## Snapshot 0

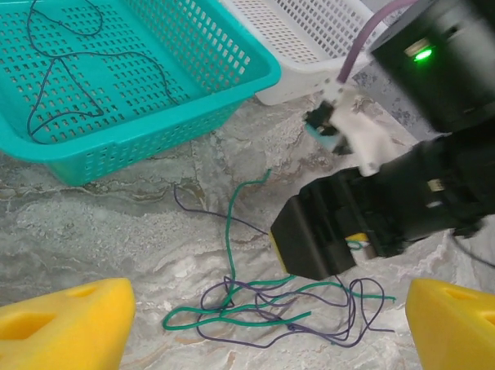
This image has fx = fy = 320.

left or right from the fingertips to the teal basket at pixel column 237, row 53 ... left
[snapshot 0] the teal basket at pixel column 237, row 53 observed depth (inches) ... 14.5
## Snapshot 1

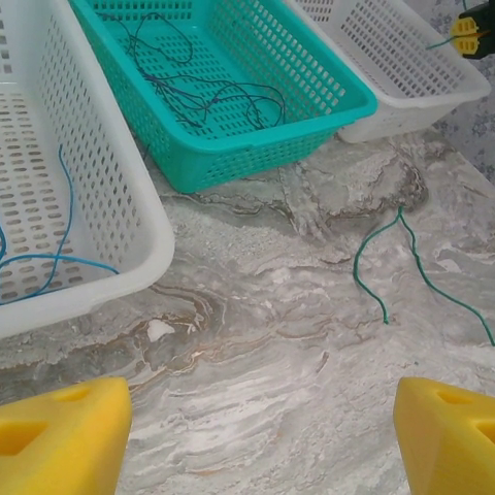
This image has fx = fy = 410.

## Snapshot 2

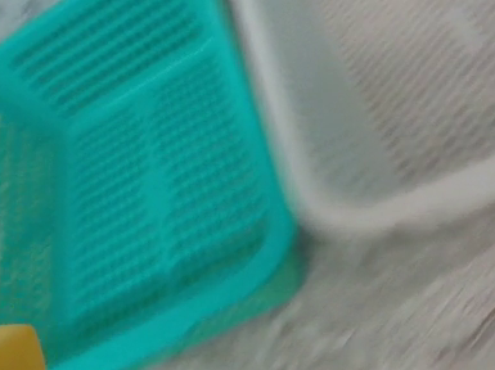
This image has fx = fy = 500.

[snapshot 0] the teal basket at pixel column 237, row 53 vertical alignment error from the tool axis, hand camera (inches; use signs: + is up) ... 1.6
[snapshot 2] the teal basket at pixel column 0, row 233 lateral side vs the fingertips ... left
